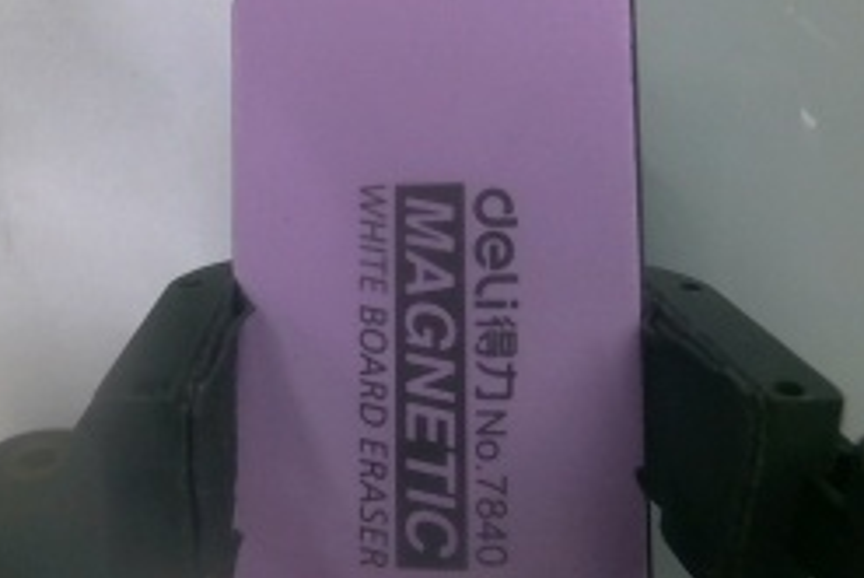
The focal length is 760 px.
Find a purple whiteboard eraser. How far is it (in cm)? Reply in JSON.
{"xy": [442, 509], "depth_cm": 8.0}
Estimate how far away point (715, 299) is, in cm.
8.3
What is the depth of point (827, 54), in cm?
12.5
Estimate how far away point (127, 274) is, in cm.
22.4
